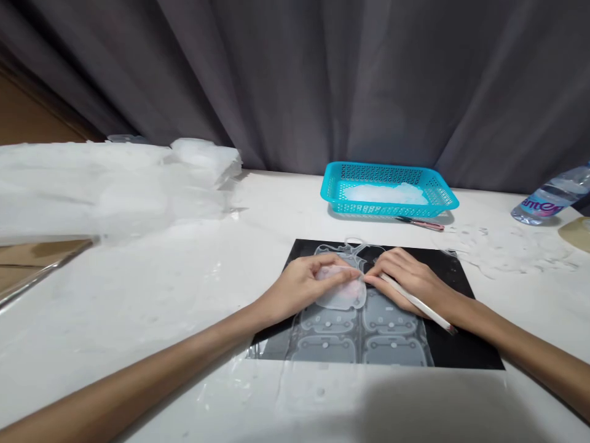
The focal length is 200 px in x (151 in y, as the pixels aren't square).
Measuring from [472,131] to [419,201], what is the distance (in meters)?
0.22

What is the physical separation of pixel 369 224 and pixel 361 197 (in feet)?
0.35

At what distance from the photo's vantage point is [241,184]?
0.52 m

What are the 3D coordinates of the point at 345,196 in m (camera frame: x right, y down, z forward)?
(0.119, -0.079, 0.456)

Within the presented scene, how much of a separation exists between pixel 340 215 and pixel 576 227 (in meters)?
0.52

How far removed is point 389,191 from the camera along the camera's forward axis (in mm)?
444

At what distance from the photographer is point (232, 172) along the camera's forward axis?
0.53m

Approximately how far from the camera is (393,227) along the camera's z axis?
1.199 ft

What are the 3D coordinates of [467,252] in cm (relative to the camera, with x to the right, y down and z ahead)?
(30.7, 7.8, 28.5)

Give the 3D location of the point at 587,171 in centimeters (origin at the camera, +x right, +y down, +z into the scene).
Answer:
(51.0, -12.1, 20.9)

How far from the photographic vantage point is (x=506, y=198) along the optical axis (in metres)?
0.40

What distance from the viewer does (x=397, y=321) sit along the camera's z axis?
0.756 ft

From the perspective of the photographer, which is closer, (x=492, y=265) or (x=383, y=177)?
(x=492, y=265)

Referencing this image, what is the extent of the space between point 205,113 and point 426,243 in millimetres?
548

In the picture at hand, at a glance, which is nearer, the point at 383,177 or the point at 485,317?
the point at 485,317

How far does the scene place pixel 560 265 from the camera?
0.776 feet

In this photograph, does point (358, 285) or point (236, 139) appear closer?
point (358, 285)

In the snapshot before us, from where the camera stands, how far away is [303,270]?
0.822 ft

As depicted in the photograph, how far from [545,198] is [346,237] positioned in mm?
436

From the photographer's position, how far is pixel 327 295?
0.860 feet

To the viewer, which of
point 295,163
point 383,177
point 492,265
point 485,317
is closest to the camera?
point 485,317

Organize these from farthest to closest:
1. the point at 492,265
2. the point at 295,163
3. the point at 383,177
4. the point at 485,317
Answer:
the point at 295,163 → the point at 383,177 → the point at 492,265 → the point at 485,317

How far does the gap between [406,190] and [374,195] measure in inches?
4.10
